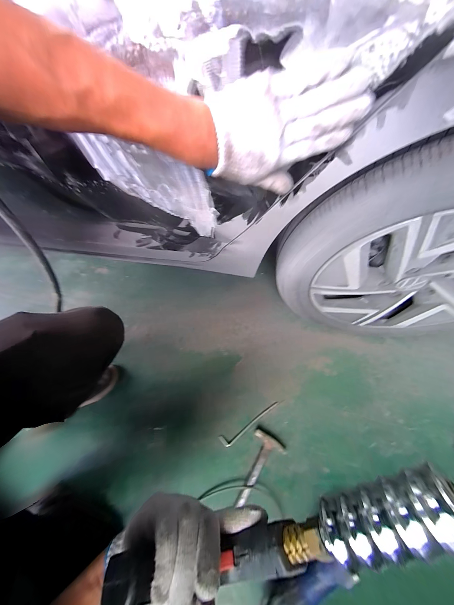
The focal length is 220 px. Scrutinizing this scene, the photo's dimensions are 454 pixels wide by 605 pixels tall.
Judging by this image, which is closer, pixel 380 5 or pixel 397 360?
pixel 380 5

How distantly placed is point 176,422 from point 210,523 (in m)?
0.502

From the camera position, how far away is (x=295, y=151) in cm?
26.7

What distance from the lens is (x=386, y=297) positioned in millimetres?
602

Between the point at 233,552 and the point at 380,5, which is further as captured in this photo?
the point at 233,552

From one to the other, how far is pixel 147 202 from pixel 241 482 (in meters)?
0.731

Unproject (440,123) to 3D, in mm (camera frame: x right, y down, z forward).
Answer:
(237, -200, 240)

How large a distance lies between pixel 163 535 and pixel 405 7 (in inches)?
20.23

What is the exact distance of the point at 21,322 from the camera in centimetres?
38.0

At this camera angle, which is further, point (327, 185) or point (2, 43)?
point (327, 185)

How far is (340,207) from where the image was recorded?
1.266ft

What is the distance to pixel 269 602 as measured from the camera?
0.460 m

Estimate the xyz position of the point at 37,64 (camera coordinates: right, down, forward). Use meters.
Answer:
(-0.147, -0.184, 0.167)

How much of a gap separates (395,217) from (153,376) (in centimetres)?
76.7

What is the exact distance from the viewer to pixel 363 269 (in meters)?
0.504

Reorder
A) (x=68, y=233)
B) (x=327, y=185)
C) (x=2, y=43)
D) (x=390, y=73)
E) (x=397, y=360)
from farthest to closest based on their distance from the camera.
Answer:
(x=397, y=360), (x=68, y=233), (x=327, y=185), (x=390, y=73), (x=2, y=43)

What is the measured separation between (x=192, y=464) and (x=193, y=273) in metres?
0.664

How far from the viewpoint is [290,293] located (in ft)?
2.043

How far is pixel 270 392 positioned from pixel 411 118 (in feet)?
2.276

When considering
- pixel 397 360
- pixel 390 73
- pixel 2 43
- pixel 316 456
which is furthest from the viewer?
pixel 397 360

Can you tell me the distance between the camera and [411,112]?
0.237 metres

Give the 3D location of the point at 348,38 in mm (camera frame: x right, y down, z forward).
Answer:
(111, -242, 198)

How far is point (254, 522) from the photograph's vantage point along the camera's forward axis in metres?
0.231
